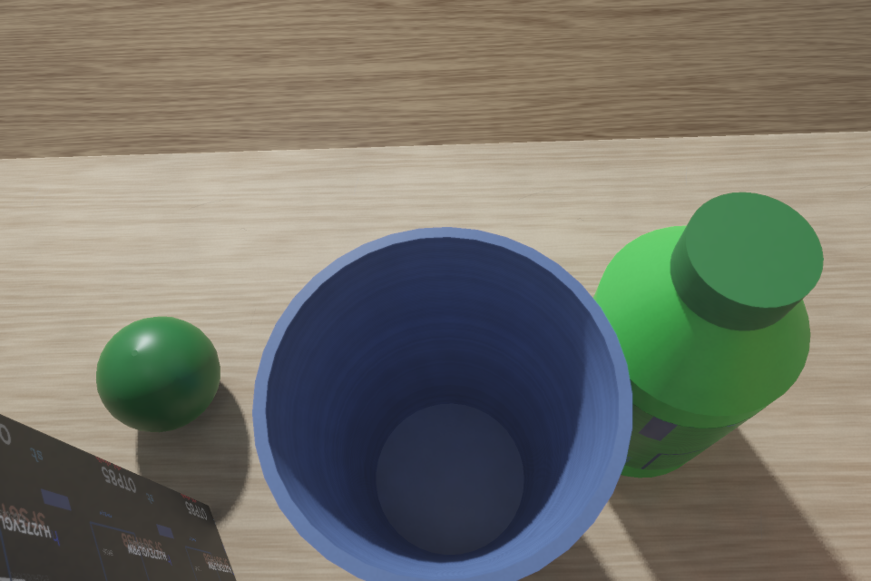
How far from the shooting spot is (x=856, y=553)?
9.07 inches

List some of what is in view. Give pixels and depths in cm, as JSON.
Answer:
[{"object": "cup", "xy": [442, 408], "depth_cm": 25.5}]

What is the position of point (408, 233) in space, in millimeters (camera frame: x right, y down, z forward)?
(-7, -15, 170)

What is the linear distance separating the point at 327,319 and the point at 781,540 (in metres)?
0.18

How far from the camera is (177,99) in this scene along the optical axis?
1304 mm

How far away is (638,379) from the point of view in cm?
17.3

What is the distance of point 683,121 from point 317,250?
1.11m

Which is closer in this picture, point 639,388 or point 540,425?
point 639,388

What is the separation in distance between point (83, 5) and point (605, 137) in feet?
3.76

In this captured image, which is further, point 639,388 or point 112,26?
point 112,26

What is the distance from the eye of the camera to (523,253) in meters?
0.17

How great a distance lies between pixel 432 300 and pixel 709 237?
78mm

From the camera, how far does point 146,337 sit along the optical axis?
0.760 ft

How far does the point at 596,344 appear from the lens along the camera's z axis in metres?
0.16

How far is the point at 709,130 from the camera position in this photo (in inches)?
48.02

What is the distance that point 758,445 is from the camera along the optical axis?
0.25 meters

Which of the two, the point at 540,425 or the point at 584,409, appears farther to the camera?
the point at 540,425

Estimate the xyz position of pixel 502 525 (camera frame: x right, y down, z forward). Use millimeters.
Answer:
(24, 83, 235)
